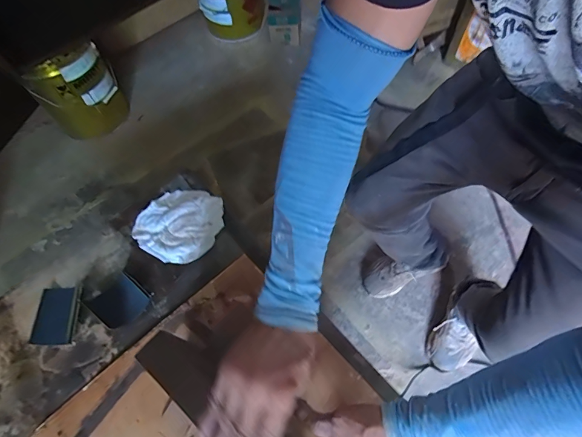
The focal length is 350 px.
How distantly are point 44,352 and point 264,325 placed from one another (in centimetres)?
52.8

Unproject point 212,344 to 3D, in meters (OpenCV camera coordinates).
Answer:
(-0.137, 0.220, 0.617)

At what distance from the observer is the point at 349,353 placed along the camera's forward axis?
0.620 m

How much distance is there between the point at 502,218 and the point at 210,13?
4.843 ft

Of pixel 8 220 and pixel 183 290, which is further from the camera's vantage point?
pixel 8 220

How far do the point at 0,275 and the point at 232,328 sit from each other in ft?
3.257

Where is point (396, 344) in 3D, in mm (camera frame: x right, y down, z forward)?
(303, 363, 1013)

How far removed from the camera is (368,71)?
1.078 feet

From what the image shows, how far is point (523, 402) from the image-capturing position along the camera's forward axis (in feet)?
1.064

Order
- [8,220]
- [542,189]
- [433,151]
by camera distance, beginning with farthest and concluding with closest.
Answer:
1. [8,220]
2. [433,151]
3. [542,189]

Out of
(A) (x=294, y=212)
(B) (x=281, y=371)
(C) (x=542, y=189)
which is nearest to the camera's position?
(B) (x=281, y=371)

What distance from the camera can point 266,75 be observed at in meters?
1.572

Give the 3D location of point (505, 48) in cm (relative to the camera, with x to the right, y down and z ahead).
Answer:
(18.6, -14.8, 30.6)

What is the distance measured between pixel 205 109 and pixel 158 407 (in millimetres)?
1200

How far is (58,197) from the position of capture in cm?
127.8

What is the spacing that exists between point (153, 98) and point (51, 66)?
1.428ft

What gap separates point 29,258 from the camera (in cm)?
119.2

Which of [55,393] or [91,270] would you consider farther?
[91,270]

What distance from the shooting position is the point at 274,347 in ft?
1.142

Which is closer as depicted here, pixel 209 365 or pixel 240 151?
pixel 209 365

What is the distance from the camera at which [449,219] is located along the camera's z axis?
117.8cm

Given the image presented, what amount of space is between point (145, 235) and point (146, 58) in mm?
1230

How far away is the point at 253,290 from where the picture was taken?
2.236 ft
